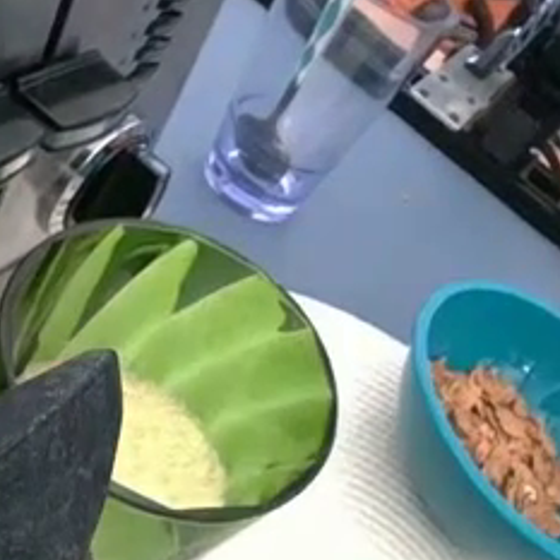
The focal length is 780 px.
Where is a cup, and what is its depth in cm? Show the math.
Location: (340, 54)
Endpoints: (254, 42), (382, 107)
Span in pixels = sqrt((382 - 254)**2 + (107 - 42)**2) = 144 px
Real span ~ 7.4 cm
Distance from the camera = focal length * real span / span in pixels = 780 * 7.4 / 144 = 40.1 cm
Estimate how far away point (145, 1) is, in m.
0.234
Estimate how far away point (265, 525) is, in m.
0.312
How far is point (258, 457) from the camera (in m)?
0.232
